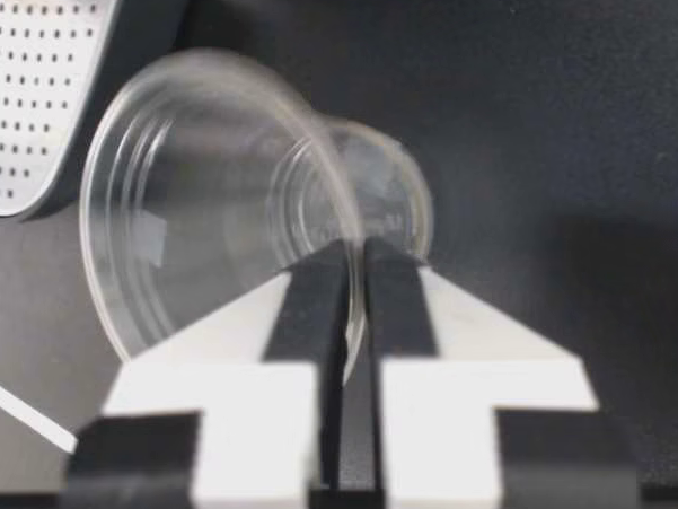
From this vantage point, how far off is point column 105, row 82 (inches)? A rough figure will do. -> 10 in or so.
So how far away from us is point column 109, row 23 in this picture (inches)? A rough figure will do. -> About 10 in from the camera.
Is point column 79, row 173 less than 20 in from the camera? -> yes
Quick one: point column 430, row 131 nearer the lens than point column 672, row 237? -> no
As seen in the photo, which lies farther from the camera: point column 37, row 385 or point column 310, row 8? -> Farther: point column 37, row 385
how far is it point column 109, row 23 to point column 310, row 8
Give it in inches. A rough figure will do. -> About 3 in.
